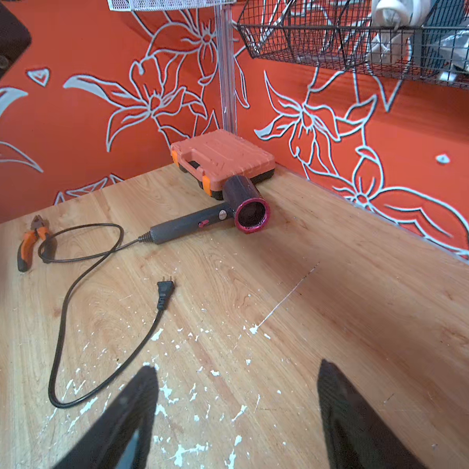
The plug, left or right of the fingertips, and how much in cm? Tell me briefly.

Roughly 12.3 cm left.

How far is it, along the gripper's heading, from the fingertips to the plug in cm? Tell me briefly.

That'd be 28.1 cm.

